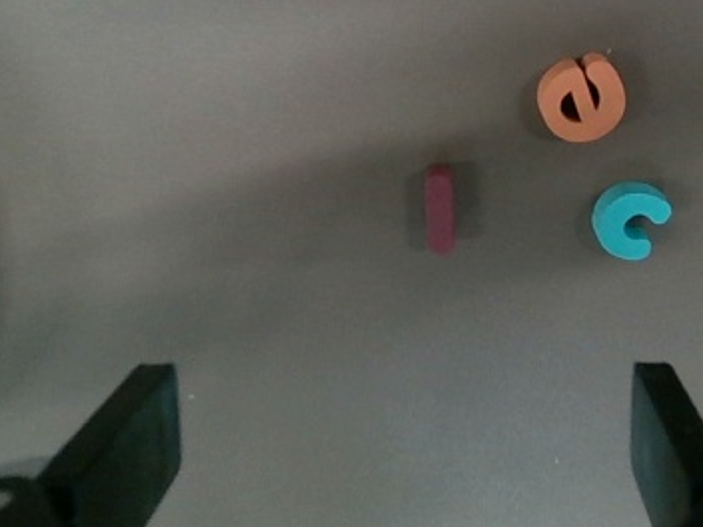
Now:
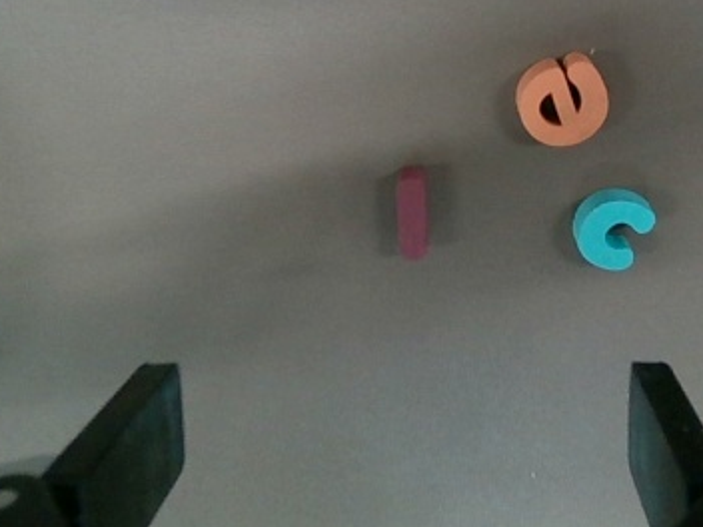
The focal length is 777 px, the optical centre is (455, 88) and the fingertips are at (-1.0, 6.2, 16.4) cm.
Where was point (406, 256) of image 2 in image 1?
[434, 250]
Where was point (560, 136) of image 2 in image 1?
[580, 133]
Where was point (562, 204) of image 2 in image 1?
[582, 197]
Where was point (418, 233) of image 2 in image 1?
[445, 228]
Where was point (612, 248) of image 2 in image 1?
[630, 239]
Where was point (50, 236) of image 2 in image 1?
[94, 234]
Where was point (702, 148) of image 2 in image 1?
out of view
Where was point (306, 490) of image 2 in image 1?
[338, 479]
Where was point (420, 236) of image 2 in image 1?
[447, 231]
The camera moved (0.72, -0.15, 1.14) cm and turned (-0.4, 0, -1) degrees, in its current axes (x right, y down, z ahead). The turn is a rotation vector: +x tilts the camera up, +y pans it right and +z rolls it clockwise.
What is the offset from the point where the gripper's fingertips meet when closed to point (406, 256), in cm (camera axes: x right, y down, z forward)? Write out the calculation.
In image 1: (434, 250)
Lens distortion: small
Without the rotation = (434, 250) rotated by (0.4, 0, 1) degrees = (431, 244)
Shift in x = 431 − 406 = 25 px
Pixels from centre = 431 − 455 = -24 px
Depth = (focal length × move right − pixels from centre × move ahead) / shift = (777 × 0.72 − (-24) × 1.14) / 25 = (559.44 − (-27.36)) / 25 = 586.8 / 25 = 23.5 cm
Right of the camera = (x − centre x) × depth / focal length = (406 − 455) × 23.5 / 777 = -1.5 cm
Down from the camera = (y − centre y) × depth / focal length = (256 − 88) × 23.5 / 777 = 5.1 cm
From the fingertips = (right, down, depth) − fingertips = (-1.5, 5.1, 23.5) − (-1.0, 6.2, 16.4) = (-0.5, -1.1, 7.1) cm
Would closing now pinch that exact spot? no
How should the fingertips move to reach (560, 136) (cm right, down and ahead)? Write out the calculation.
In image 1: (580, 133)
Lens distortion: small
Without the rotation = (580, 133) rotated by (0.4, 0, 1) degrees = (579, 130)
Shift in x = 579 − 560 = 19 px
Pixels from centre = 579 − 455 = 124 px
Depth = (focal length × move right − pixels from centre × move ahead) / shift = (777 × 0.72 − 124 × 1.14) / 19 = (559.44 − 141.36) / 19 = 418.08 / 19 = 22.0 cm
Right of the camera = (x − centre x) × depth / focal length = (560 − 455) × 22.0 / 777 = 3.0 cm
Down from the camera = (y − centre y) × depth / focal length = (136 − 88) × 22.0 / 777 = 1.4 cm
From the fingertips = (right, down, depth) − fingertips = (3.0, 1.4, 22.0) − (-1.0, 6.2, 16.4) = (4.0, -4.8, 5.6) cm
Would closing now pinch that exact spot? no
